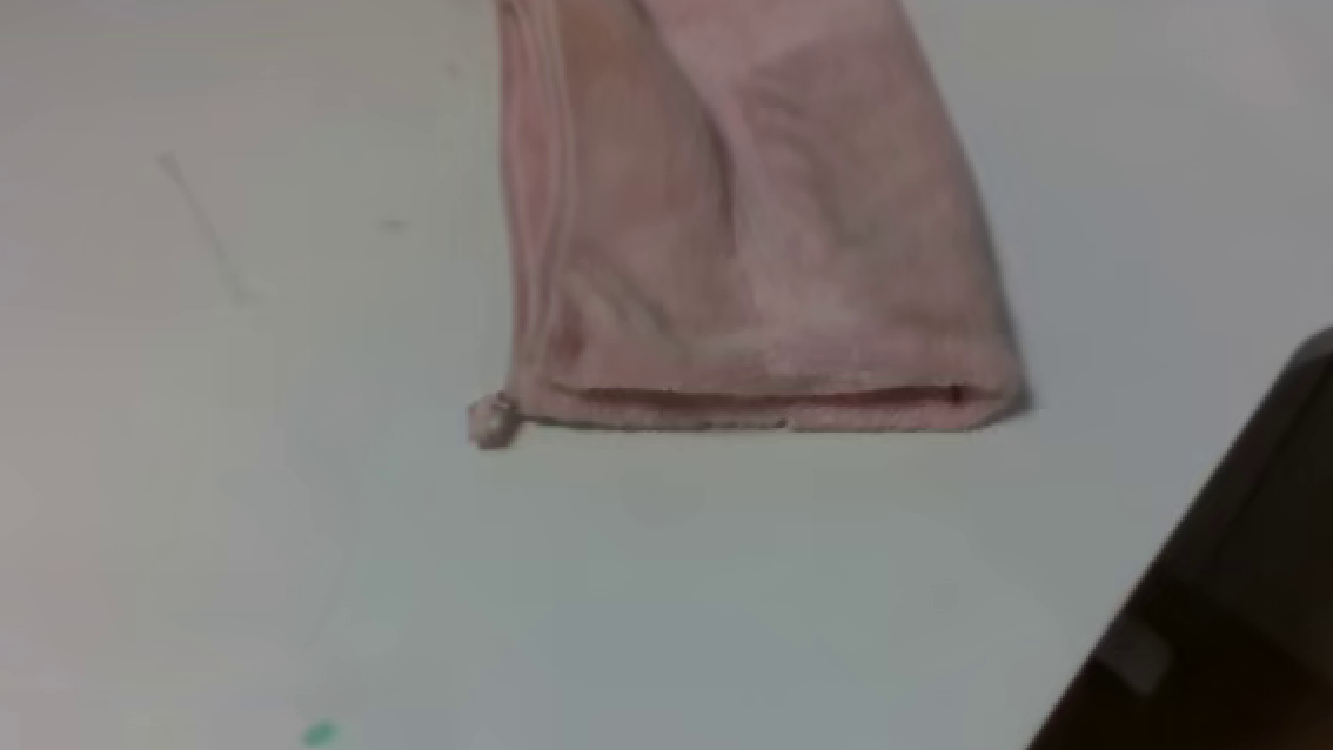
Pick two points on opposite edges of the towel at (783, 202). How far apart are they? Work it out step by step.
Actual size ≈ 17.0 cm
Endpoints: (508, 202), (976, 202)
Size in pixels = 976 − 508 = 468 px
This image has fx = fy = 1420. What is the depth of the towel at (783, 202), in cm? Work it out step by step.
Distance = focal length × actual size ÷ size in pixels = 1420 × 17.0 ÷ 468 = 51.6 cm
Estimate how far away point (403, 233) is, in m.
0.524
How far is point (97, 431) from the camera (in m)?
0.465
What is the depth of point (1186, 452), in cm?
50.1
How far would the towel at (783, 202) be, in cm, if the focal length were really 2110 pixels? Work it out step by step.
Distance = focal length × actual size ÷ size in pixels = 2110 × 17.0 ÷ 468 = 76.6 cm
